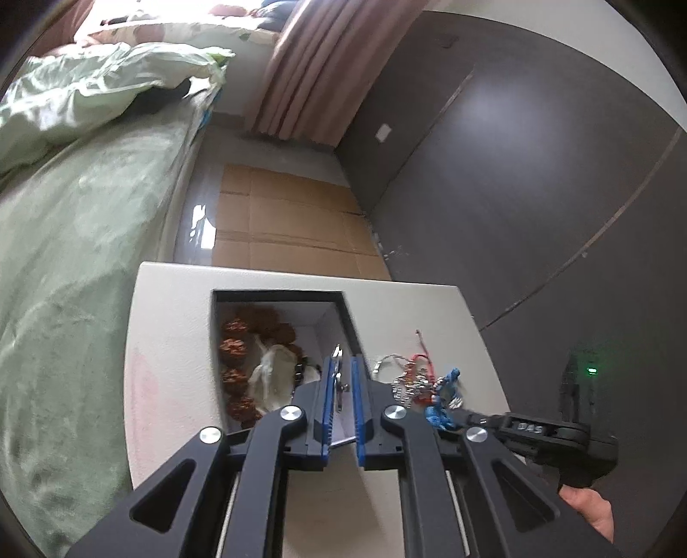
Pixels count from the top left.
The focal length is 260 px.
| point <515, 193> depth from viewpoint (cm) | 61.4 |
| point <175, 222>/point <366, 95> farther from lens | point <366, 95> |
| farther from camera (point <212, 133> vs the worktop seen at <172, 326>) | point <212, 133> |
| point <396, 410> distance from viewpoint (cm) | 7.9 |
